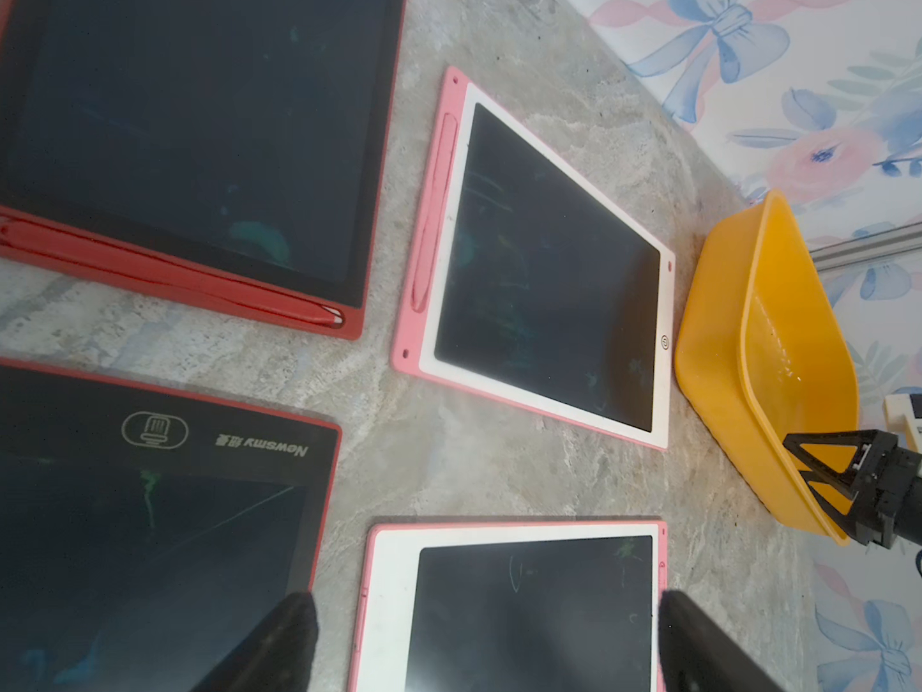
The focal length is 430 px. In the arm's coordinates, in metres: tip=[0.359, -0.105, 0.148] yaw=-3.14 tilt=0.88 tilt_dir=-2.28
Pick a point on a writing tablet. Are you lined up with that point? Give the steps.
Writing tablet: at (103, 516)
Spot straight below the gripper: (311, 521)
Error right in the picture ~ -0.072 m
Error up in the picture ~ 0.009 m
Picture right, in the arm's axes = (cos(yaw), sin(yaw)) = (cos(-3.14), sin(-3.14)) = (-1.000, -0.002)
Picture up, in the arm's axes = (-sin(yaw), cos(yaw)) = (0.002, -1.000)
Move = error right * picture right + error up * picture up = -0.072 * (-1.000, -0.002) + 0.009 * (0.002, -1.000) = (0.072, -0.009) m
Goal = tip + move = (0.359, -0.105) + (0.072, -0.009) = (0.431, -0.114) m
Distance to move = sqrt(0.072**2 + (-0.009)**2) = 0.073 m
Lined up (within 0.02 m)? 0.073 >= 0.02, so no
